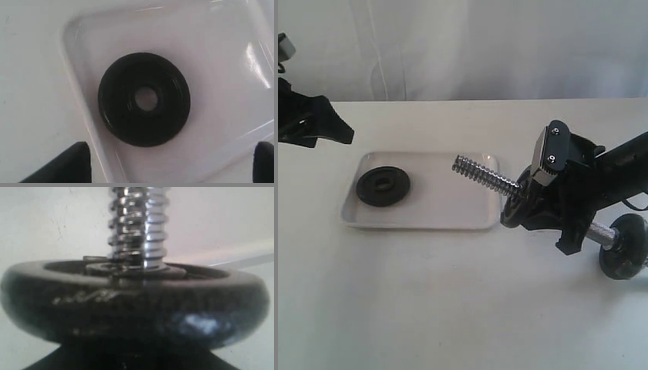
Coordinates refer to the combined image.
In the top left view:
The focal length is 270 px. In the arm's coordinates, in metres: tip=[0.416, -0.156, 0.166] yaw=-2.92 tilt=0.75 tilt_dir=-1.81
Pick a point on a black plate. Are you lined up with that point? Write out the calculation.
Black plate: pixel (144, 99)
Where the gripper would land if lowered vertically: (106, 167)
Gap right in the image ~ 0.033 m
Gap up in the image ~ 0.070 m
Image right, in the arm's axes = (cos(yaw), sin(yaw)) = (cos(-2.92), sin(-2.92)) = (-0.976, -0.220)
Image up, in the arm's axes = (-sin(yaw), cos(yaw)) = (0.220, -0.976)
Move = gap right * image right + gap up * image up = 0.033 * (-0.976, -0.220) + 0.070 * (0.220, -0.976) = (-0.017, -0.076) m
Goal = tip + move = (0.416, -0.156) + (-0.017, -0.076) = (0.399, -0.232) m
Length of the move = sqrt((-0.017)**2 + (-0.076)**2) = 0.078 m
Lined up (within 0.02 m)? 0.078 >= 0.02, so no
